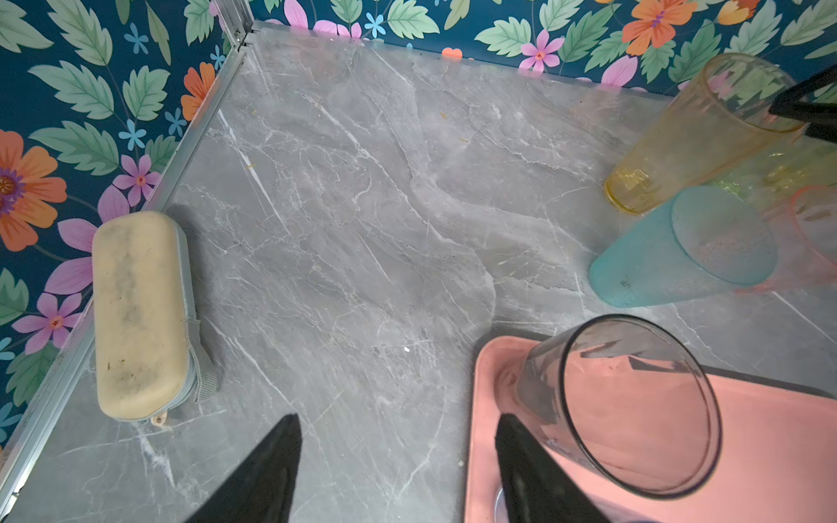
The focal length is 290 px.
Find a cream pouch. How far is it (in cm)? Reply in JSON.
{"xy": [155, 369], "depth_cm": 23.9}
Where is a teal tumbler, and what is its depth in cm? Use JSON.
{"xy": [699, 249], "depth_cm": 21.6}
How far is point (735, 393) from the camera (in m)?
0.291
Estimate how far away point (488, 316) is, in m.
0.310
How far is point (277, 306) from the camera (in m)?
0.305
